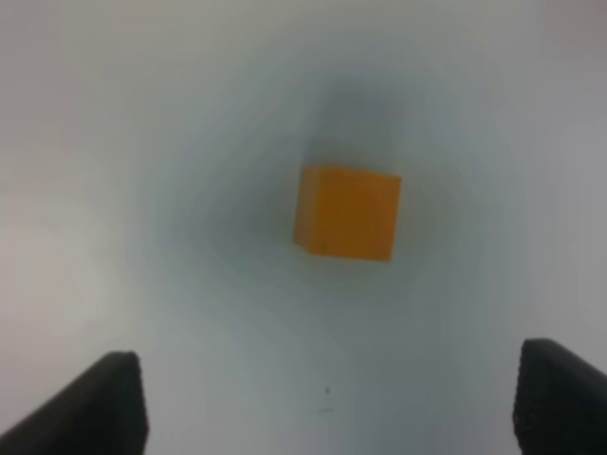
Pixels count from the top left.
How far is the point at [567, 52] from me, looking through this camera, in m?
It's 0.312 m away.
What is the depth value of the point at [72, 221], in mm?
Roughly 268 mm.
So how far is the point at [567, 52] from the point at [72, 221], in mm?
Somewhere around 270 mm.
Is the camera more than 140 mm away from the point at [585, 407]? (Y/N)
N
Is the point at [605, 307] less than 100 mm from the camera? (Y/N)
N
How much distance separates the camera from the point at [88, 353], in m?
It's about 0.272 m away.
